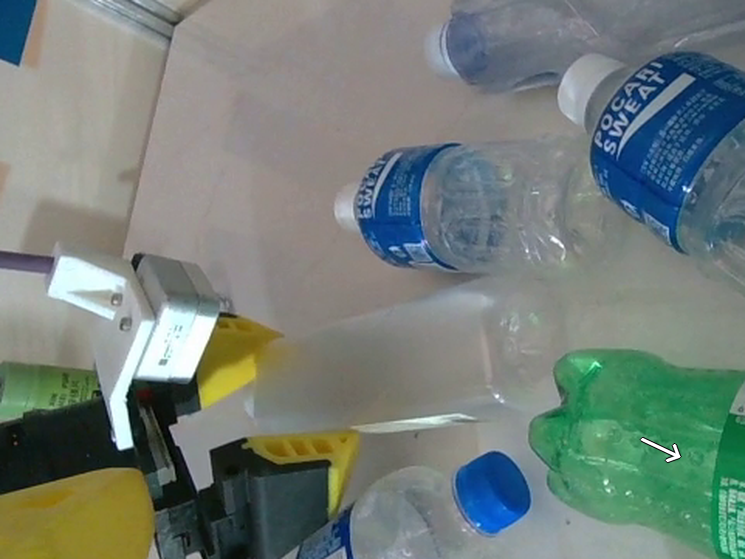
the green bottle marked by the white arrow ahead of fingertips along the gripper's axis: 7.0 cm.
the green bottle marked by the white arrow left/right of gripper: Right.
